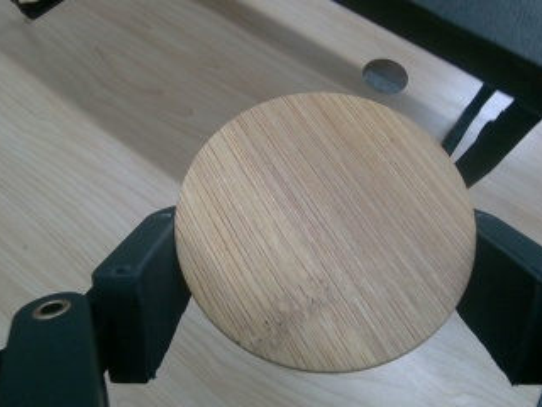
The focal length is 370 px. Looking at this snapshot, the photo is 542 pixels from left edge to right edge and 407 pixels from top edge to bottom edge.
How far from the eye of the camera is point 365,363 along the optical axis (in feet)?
0.23

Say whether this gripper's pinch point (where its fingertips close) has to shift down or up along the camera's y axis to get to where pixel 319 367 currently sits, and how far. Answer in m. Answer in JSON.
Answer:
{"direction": "down", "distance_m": 0.025}

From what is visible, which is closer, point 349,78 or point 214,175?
point 214,175

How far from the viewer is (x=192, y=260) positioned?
0.08 m

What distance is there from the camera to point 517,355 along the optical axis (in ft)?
0.23

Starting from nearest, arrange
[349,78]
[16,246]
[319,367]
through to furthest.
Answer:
1. [319,367]
2. [16,246]
3. [349,78]

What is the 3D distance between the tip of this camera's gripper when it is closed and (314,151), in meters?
0.03

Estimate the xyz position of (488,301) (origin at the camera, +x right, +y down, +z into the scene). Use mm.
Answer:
(48, 22, 79)

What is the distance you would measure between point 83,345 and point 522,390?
31.3 cm

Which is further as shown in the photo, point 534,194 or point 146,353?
point 534,194

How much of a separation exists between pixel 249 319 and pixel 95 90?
360 mm

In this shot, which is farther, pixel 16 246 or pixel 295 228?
pixel 16 246

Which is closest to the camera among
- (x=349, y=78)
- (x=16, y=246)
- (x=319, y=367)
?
(x=319, y=367)

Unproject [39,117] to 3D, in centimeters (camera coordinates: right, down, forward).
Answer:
(-21.6, -8.0, 35.2)

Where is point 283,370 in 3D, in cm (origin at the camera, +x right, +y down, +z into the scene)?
(0.9, 12.0, 26.5)

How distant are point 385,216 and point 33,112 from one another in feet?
1.25

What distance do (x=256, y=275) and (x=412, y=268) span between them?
3.3cm

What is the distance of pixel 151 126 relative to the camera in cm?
34.8

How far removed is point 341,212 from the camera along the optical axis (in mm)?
81

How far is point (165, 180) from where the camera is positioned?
12.83 inches

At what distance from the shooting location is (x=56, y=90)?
36.5 centimetres

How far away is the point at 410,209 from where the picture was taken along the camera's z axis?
0.08 meters

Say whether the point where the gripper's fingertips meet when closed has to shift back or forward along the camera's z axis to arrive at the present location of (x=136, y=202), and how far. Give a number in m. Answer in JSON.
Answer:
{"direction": "forward", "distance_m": 0.206}

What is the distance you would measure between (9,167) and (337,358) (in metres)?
0.36

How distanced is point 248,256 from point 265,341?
0.02 m

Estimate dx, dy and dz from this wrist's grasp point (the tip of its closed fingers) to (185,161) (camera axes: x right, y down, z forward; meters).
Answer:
(-0.090, -0.044, 0.222)

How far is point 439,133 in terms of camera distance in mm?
347
